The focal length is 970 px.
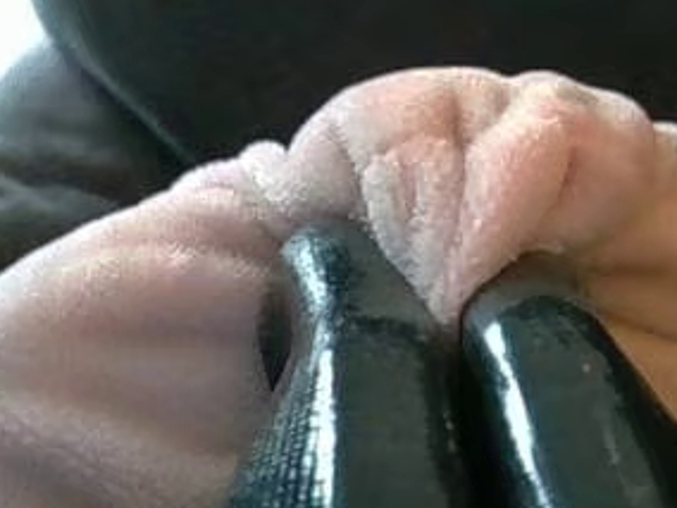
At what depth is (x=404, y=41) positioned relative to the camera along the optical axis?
41.6 centimetres

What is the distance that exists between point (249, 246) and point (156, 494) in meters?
0.030

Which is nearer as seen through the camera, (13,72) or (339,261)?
(339,261)

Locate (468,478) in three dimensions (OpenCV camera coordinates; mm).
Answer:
(9, 15, 66)

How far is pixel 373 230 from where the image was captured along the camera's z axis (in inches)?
3.89

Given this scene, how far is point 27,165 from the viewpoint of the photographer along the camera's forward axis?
19.73 inches

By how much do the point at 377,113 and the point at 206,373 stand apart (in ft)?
0.114

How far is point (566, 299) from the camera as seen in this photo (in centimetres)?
7.8

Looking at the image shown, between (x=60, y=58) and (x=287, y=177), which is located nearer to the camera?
(x=287, y=177)

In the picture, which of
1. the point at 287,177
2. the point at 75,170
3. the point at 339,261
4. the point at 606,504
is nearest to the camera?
the point at 606,504

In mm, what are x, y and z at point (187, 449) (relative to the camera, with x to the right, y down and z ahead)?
(-16, 20, 100)

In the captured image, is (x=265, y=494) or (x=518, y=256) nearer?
(x=265, y=494)

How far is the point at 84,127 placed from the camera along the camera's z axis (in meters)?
0.515

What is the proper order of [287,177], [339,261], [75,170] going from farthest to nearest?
[75,170] → [287,177] → [339,261]

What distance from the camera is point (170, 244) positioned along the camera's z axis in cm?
11.2

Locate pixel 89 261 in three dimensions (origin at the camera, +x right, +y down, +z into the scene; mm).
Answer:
(-29, 1, 110)

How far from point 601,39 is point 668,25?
0.025 metres

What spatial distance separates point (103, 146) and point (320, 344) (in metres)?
0.458

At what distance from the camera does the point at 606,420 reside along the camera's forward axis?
0.210 feet

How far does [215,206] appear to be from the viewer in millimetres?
115

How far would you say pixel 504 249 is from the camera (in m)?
0.090

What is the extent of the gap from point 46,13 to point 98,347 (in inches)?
18.41
